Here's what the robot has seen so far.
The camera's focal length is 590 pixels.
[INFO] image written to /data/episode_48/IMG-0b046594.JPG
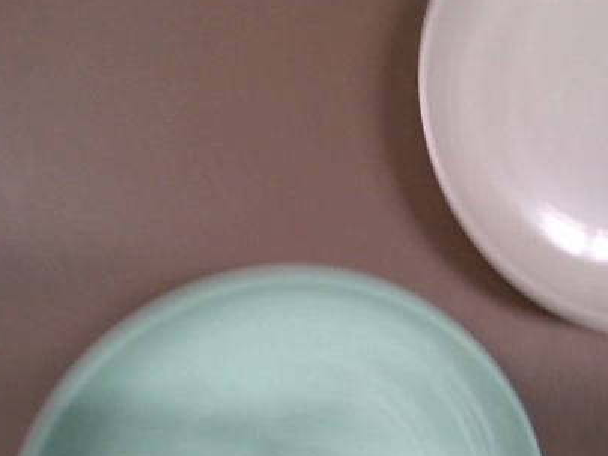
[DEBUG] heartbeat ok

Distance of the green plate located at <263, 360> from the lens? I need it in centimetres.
21.9 cm
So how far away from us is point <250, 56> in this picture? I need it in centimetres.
23.8 cm
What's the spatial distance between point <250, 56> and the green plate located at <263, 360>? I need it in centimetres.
11.8 cm
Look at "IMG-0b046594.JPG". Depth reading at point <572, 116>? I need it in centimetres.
23.6 cm
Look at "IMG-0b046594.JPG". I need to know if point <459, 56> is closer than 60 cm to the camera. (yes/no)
yes
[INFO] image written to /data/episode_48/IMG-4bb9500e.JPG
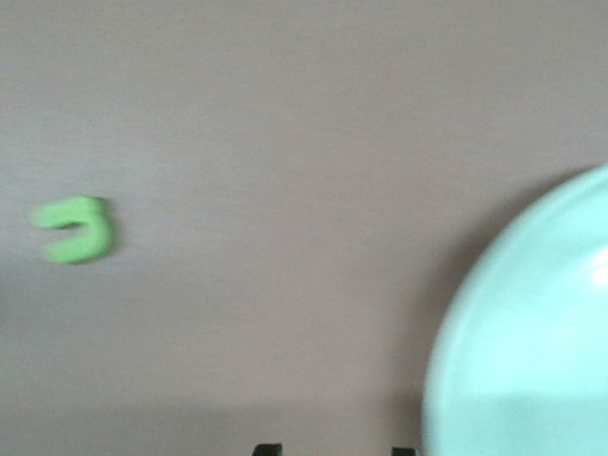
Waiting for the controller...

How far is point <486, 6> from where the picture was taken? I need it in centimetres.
22.7 cm
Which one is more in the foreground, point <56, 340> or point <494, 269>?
point <494, 269>
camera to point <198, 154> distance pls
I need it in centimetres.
23.8 cm
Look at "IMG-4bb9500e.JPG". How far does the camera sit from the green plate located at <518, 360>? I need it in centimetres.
21.5 cm
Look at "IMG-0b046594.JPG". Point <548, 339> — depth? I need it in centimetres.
23.0 cm
